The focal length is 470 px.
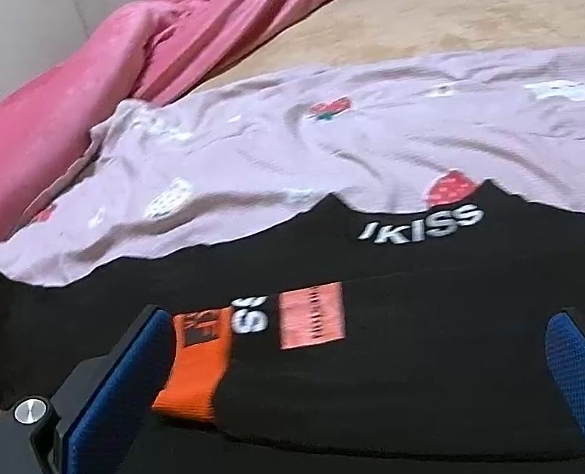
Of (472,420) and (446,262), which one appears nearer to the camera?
(472,420)

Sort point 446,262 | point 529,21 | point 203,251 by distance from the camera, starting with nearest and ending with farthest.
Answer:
1. point 446,262
2. point 203,251
3. point 529,21

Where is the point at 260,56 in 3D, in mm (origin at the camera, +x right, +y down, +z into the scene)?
(-79, -399, 990)

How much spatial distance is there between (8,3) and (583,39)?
2.648 metres

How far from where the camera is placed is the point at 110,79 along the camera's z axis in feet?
2.580

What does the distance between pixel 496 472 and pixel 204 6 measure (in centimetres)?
117.2

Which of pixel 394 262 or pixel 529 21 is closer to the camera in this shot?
pixel 394 262

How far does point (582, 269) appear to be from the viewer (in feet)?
0.852

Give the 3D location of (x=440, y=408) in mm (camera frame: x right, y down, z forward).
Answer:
(75, 93, 229)

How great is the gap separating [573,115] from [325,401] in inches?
15.04

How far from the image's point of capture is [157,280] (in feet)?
1.266

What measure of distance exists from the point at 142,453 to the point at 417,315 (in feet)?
0.644

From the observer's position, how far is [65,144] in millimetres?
687

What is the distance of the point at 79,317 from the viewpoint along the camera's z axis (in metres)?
0.378

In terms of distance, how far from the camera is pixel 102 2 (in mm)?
2400

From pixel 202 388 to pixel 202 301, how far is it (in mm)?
84

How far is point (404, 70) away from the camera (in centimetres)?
60.9

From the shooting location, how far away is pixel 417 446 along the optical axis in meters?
0.216

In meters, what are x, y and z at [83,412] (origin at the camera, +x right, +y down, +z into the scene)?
(-0.040, 0.034, 0.079)

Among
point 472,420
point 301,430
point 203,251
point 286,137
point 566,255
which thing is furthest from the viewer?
point 286,137

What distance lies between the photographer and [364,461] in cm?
22.3

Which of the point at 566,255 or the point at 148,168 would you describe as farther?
the point at 148,168

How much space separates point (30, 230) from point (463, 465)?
61.1cm
